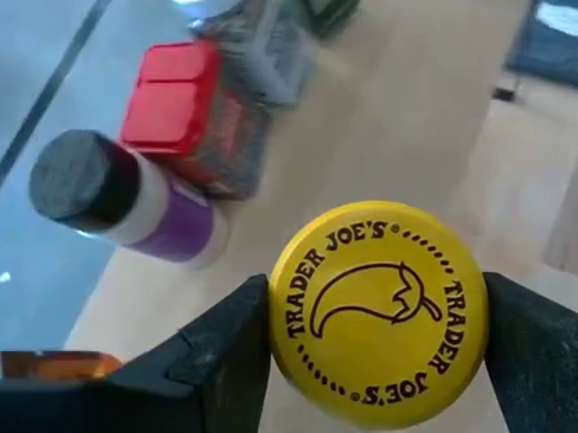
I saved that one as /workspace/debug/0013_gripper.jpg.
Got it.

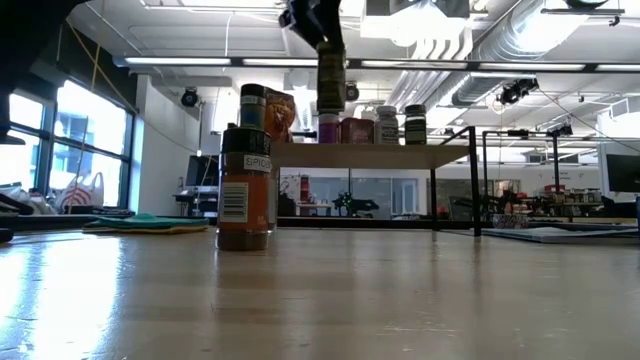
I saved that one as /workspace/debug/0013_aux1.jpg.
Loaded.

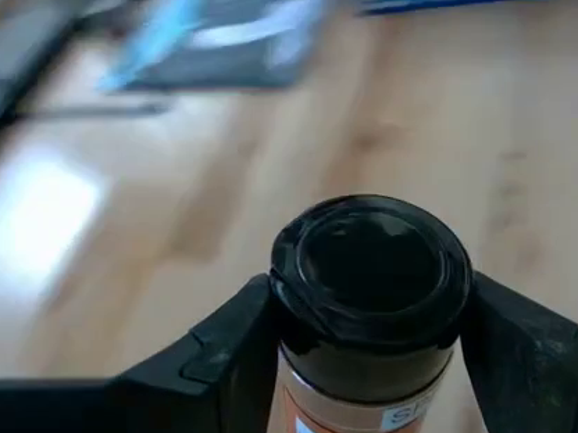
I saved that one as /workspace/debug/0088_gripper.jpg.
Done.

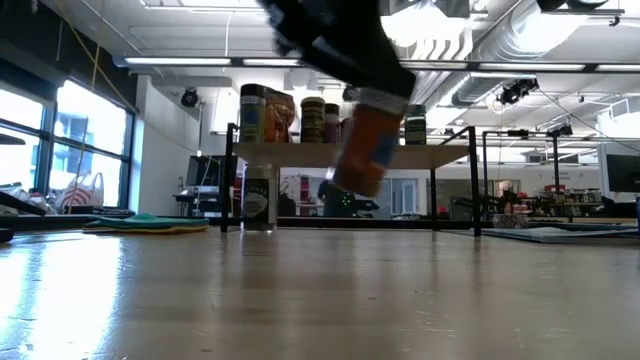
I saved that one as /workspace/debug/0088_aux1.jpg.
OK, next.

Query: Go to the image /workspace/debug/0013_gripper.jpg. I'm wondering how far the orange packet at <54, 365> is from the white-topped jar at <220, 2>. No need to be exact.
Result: That's roughly 181 millimeters.
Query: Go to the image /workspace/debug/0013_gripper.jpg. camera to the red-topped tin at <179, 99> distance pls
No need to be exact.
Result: Estimated at 234 millimeters.
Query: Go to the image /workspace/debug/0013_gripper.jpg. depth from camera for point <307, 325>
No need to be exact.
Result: Point <307, 325> sits about 96 millimeters away.
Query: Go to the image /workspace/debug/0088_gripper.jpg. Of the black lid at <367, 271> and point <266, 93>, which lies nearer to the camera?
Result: The black lid at <367, 271> is the nearer one.
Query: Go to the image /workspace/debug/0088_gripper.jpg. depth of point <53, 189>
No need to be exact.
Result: The depth is 430 millimeters.
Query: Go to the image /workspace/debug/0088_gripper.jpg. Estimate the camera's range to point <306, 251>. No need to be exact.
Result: Around 96 millimeters.
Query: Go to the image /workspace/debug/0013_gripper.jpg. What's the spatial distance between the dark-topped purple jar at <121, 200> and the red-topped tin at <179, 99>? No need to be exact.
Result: Around 62 millimeters, point to point.
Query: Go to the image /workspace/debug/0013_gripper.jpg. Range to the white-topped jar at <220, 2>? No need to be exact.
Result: Around 219 millimeters.
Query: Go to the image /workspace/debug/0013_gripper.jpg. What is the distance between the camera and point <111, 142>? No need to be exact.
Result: 211 millimeters from the camera.
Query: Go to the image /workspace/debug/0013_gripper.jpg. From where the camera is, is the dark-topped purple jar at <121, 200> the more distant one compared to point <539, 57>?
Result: no
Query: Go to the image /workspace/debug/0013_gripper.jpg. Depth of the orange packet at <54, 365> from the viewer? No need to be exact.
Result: Roughly 201 millimeters.
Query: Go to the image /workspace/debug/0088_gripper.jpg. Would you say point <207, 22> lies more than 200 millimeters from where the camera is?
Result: yes
